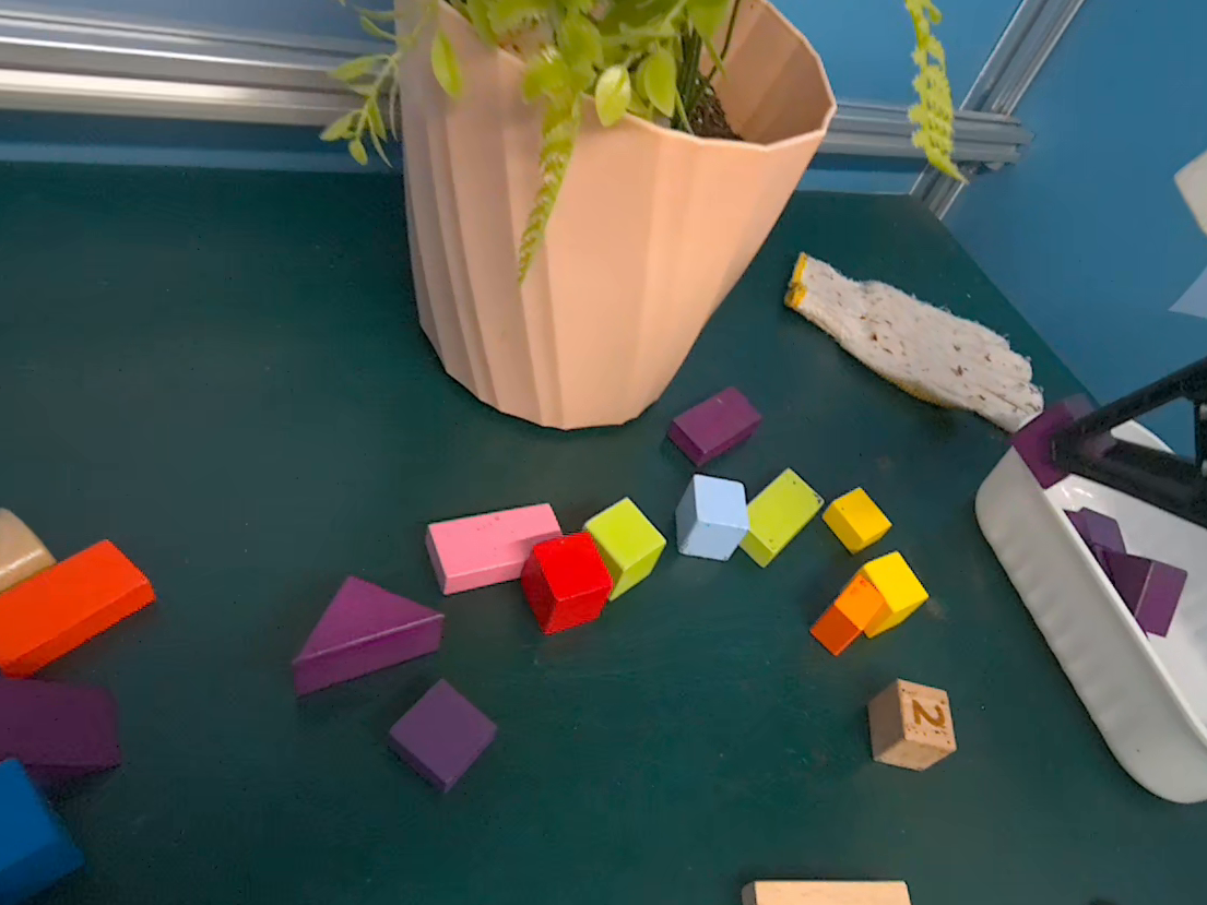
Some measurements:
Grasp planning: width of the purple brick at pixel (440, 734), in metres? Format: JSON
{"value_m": 0.031}

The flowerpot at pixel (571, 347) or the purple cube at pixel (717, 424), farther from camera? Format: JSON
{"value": "purple cube"}

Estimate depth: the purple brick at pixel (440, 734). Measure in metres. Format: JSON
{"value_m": 0.284}

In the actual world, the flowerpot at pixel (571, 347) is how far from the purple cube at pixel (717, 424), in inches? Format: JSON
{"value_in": 4.4}

